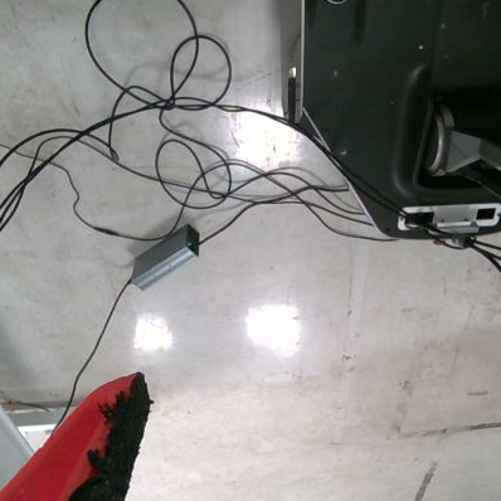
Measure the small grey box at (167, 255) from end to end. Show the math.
Physical size ~ 23.1 cm
Endpoints: (129, 279), (199, 236)
Apparent size = sqrt((199 - 129)**2 + (279 - 236)**2) = 82 px
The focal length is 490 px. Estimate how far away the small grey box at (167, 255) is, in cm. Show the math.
Distance from the camera = focal length * physical size / apparent size = 490 * 23.1 / 82 = 138.0 cm
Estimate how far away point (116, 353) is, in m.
1.760
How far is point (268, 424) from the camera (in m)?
2.198
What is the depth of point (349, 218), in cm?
140.7
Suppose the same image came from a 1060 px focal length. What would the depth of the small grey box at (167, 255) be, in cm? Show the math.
Distance from the camera = focal length * physical size / apparent size = 1060 * 23.1 / 82 = 298.6 cm
